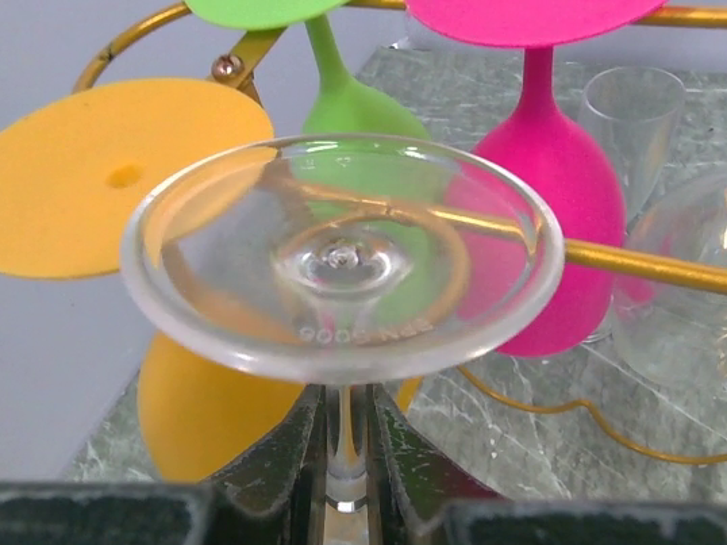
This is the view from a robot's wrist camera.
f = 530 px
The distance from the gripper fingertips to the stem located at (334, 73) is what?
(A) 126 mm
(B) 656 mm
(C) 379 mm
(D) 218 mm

A

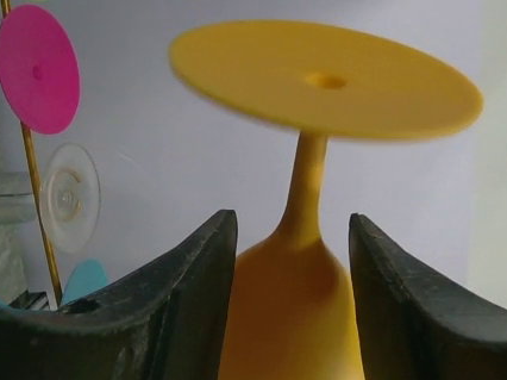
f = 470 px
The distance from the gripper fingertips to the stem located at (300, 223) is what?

17 mm

